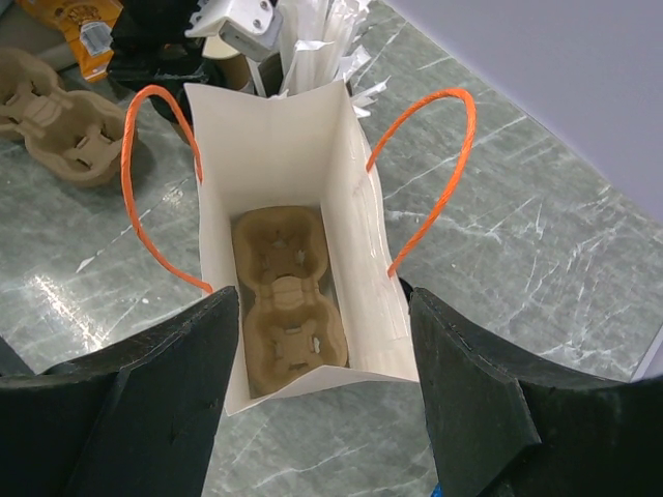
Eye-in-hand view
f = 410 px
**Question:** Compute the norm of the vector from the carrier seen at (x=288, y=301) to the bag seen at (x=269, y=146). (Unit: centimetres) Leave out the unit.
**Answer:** 18.4

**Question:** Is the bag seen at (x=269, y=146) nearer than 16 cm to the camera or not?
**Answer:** nope

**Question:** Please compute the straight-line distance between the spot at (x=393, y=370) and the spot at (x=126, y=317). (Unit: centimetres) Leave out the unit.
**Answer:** 35.2

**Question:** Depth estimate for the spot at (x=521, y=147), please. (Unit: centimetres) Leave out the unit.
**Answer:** 60.7

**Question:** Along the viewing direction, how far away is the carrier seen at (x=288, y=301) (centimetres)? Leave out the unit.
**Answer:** 45.3

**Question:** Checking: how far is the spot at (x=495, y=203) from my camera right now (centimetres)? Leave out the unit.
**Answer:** 57.4

